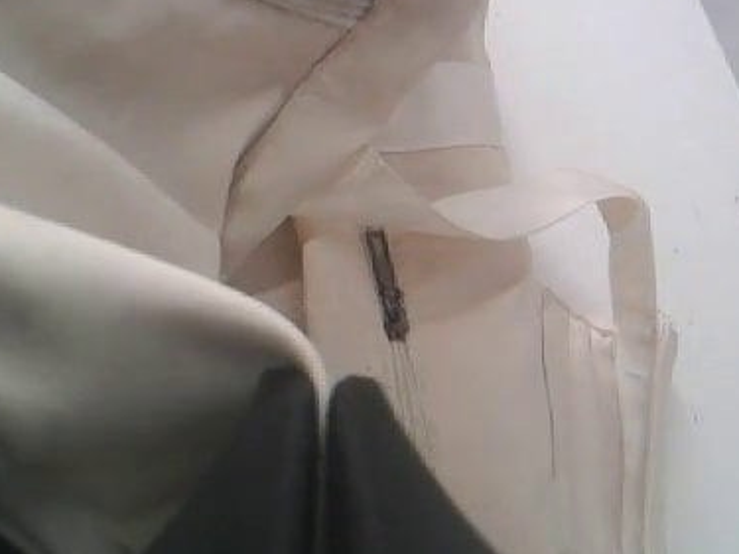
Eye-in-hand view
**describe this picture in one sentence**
A gripper's two black fingers are at a fold of cream cloth, with more of the cloth and a looped strap lying on a white surface.

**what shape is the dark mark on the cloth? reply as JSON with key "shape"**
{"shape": "long and narrow"}

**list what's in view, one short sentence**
Cream fabric with a strap, a dark mark printed on the fabric, black gripper fingers and a white surface.

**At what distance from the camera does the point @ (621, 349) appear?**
42.9cm

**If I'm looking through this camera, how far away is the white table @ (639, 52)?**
49.2cm

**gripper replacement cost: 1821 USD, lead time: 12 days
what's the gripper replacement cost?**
1821 USD

